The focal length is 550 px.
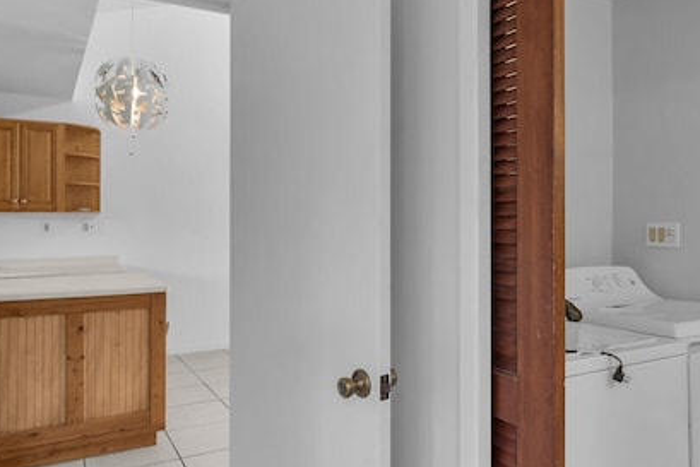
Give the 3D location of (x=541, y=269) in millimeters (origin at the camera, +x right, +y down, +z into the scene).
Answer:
(397, 74, 1127)

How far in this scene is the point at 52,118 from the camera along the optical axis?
5.28m

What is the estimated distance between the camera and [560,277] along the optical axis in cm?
112

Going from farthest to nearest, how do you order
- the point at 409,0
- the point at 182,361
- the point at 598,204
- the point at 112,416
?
the point at 182,361
the point at 112,416
the point at 598,204
the point at 409,0

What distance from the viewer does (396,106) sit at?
1.50 m

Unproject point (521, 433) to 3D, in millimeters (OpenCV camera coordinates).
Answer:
(373, 434, 1194)

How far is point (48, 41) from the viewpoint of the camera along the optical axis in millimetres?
3488

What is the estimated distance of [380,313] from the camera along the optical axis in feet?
4.15

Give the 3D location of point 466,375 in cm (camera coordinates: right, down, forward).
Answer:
(27, 32, 126)

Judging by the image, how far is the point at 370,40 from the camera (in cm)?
128

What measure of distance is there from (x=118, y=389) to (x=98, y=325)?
1.34 ft

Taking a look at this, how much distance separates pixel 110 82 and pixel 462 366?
131 inches

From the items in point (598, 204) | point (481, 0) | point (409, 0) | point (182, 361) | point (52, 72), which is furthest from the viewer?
point (182, 361)

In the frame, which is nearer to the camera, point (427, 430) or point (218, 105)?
point (427, 430)

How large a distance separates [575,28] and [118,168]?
4.47m

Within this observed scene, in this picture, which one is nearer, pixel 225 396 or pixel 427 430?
pixel 427 430

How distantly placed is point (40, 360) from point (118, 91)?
1739 mm

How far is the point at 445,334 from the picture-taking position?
1.34 metres

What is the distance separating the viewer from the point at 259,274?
175 cm

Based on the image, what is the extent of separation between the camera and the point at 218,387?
4.68m

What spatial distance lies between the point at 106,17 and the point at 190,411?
3.79 meters

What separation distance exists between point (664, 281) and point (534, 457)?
1.68m

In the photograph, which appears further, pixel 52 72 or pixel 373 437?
pixel 52 72
